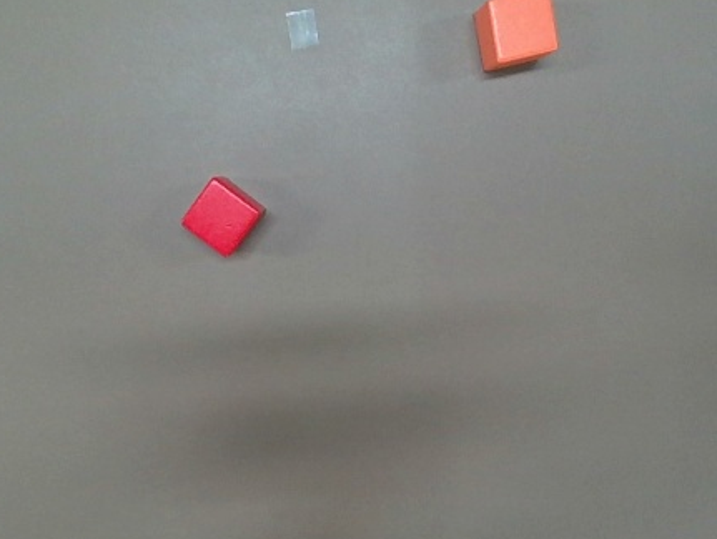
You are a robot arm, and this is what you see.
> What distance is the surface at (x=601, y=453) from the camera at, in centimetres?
63.9 cm
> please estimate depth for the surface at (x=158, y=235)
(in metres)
0.583 m
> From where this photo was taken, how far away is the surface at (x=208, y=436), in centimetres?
61.4 cm
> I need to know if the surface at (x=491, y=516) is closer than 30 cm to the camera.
no
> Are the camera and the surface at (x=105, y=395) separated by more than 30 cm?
yes
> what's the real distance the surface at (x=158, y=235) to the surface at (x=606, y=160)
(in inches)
16.1 in
